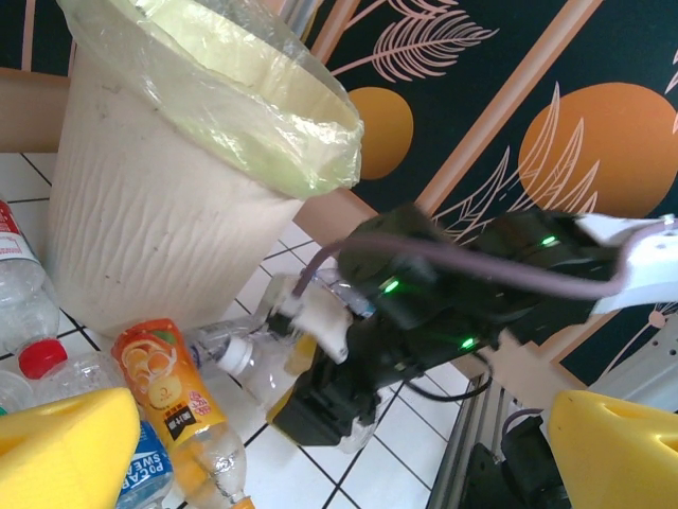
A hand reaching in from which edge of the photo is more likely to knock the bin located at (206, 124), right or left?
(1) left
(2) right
(1)

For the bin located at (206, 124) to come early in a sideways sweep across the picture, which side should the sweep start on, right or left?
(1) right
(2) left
(2)

